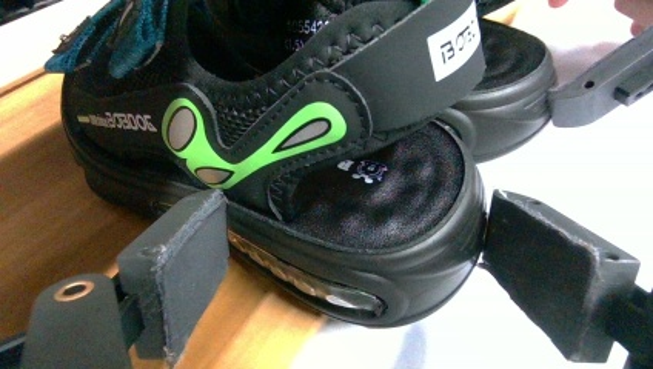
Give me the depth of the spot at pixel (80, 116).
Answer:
10.0 cm
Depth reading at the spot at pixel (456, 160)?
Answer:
8.6 cm
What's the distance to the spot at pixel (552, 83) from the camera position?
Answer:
12.5 cm
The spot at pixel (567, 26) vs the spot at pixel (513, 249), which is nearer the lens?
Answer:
The spot at pixel (513, 249)
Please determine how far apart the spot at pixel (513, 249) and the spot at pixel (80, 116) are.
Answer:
12.6 cm
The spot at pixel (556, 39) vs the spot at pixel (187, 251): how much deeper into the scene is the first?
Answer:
14.6 cm
